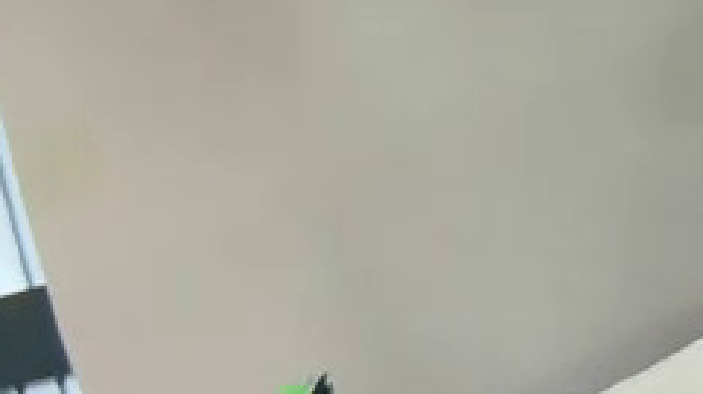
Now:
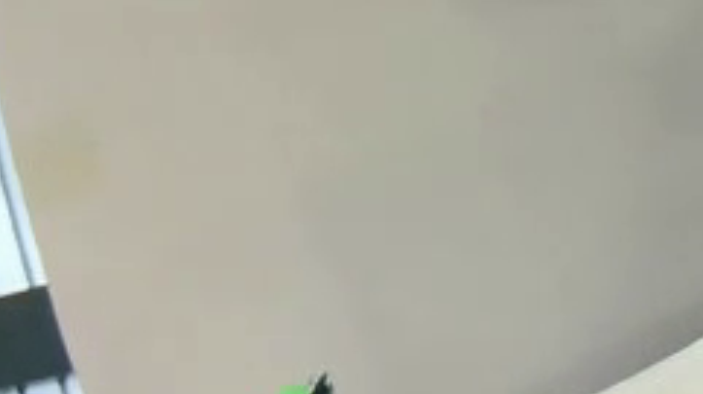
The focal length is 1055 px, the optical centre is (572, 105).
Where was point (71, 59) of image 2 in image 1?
[70, 59]
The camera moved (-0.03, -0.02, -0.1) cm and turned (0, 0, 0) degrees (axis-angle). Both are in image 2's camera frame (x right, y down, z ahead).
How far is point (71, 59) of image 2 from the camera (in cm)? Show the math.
Same point in image 1: (70, 59)
Lens distortion: too large to triangulate
Estimated depth ≈ 51.8 cm
